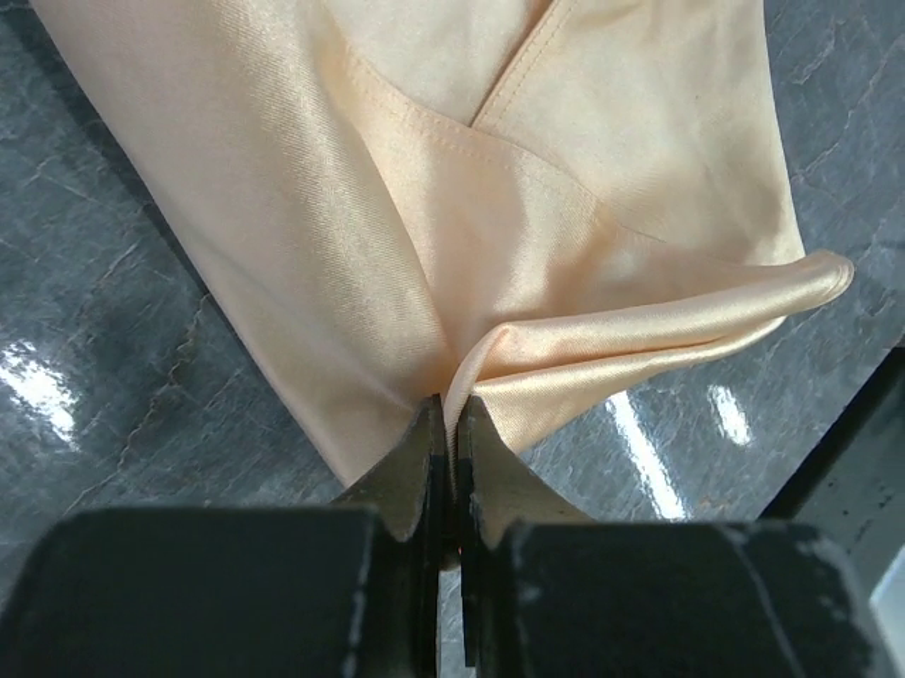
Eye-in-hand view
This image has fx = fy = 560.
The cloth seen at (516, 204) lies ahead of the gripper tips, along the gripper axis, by 6.4 cm.
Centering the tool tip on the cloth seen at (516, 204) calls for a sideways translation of 1.9 cm to the right.
